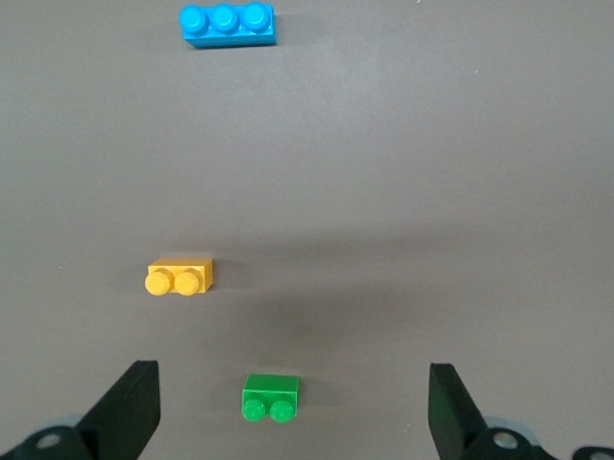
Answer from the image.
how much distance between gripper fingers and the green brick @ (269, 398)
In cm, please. 39.1 centimetres, roughly.
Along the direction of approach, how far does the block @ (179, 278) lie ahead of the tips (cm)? I'd say 31.4 centimetres.
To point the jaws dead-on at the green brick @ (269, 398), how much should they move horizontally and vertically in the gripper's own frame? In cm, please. Shift 5.4 centimetres to the left and 19.3 centimetres down.
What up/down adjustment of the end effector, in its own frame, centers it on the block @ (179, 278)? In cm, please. In the gripper's frame, the vertical correction needed to align with the block @ (179, 278) is 4.8 centimetres down.
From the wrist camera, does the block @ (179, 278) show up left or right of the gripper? Left.
